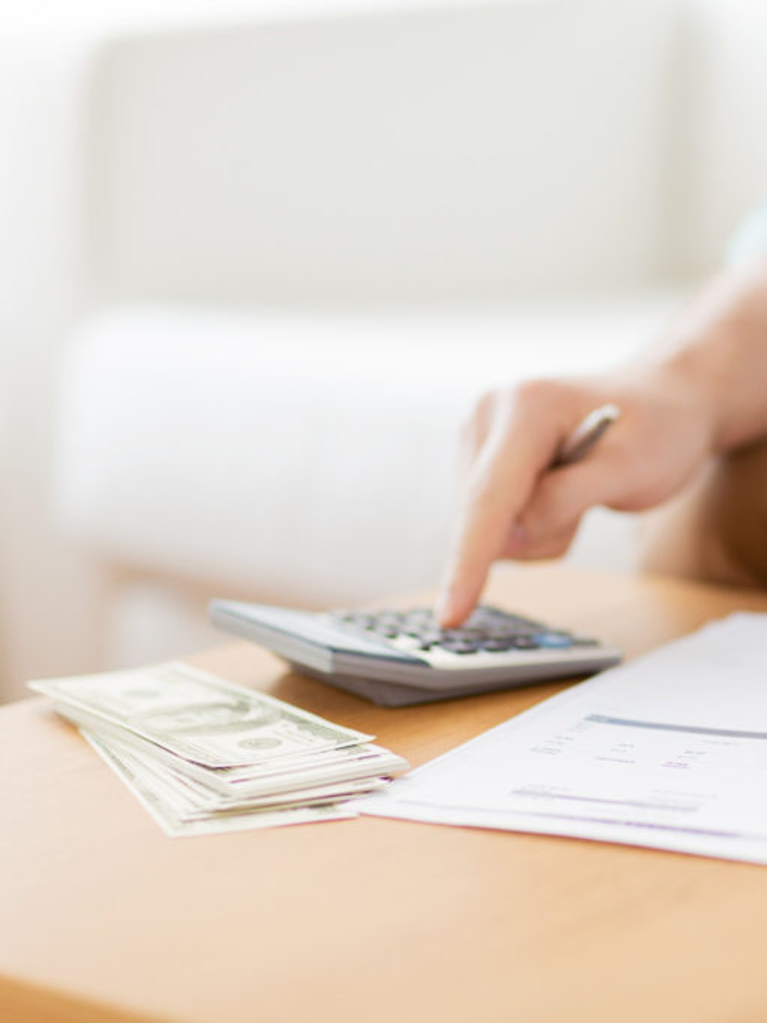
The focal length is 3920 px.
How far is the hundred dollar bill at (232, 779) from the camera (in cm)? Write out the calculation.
Opposite edges: (75, 725), (408, 763)
Physical span ≈ 12.0 cm
Span in the image = √((408 - 75)² + (763 - 725)²) = 335 px
Distance from the camera = focal length · physical span / span in the image = 3920 · 12.0 / 335 = 140.4 cm
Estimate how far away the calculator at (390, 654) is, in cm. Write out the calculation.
Opposite edges: (246, 641), (614, 649)
Physical span ≈ 14.5 cm
Span in the image = √((614 - 246)² + (649 - 641)²) = 368 px
Distance from the camera = focal length · physical span / span in the image = 3920 · 14.5 / 368 = 154.5 cm
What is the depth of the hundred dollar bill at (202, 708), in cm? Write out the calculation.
Opposite edges: (31, 682), (370, 741)
Physical span ≈ 12.9 cm
Span in the image = √((370 - 31)² + (741 - 682)²) = 344 px
Distance from the camera = focal length · physical span / span in the image = 3920 · 12.9 / 344 = 147.0 cm
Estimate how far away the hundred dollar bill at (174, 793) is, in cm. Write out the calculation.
Opposite edges: (78, 733), (371, 790)
Physical span ≈ 10.5 cm
Span in the image = √((371 - 78)² + (790 - 733)²) = 298 px
Distance from the camera = focal length · physical span / span in the image = 3920 · 10.5 / 298 = 138.1 cm
